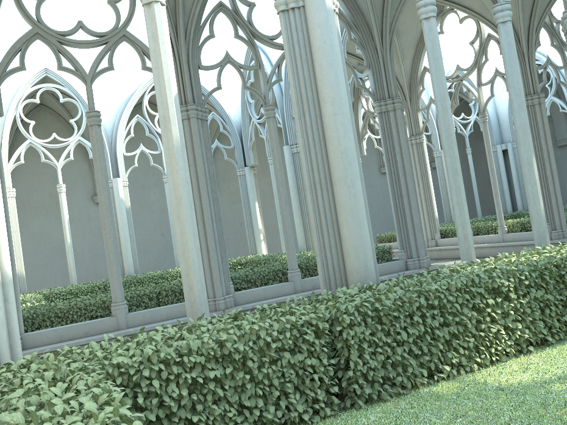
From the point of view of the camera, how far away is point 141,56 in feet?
31.7

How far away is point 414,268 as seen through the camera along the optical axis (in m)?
11.5

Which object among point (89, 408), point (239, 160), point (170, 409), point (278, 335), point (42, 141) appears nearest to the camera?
point (89, 408)

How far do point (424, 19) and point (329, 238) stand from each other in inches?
118

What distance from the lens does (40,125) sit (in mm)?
20523

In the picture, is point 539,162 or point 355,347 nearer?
point 355,347

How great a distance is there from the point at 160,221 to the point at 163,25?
17.7m

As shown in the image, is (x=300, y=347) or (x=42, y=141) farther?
(x=42, y=141)

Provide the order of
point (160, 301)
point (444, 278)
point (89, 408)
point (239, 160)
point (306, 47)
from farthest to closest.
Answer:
point (239, 160) → point (160, 301) → point (306, 47) → point (444, 278) → point (89, 408)

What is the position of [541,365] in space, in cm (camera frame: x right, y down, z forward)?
(223, 132, 471)

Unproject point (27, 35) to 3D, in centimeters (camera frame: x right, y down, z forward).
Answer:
(-421, -293, 885)

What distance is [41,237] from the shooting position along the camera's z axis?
20.2m

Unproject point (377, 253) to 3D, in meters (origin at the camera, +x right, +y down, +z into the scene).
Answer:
(2.05, 0.90, 11.85)

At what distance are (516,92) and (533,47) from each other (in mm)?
8026

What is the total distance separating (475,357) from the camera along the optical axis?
4859 mm

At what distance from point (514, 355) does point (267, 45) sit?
783cm

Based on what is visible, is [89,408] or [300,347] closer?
[89,408]

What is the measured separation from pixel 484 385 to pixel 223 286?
5873 millimetres

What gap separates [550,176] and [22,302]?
41.3ft

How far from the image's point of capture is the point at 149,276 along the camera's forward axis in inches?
651

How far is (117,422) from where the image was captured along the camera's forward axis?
2.44m

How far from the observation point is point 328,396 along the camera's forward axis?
13.7ft

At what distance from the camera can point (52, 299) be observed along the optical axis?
15296 mm
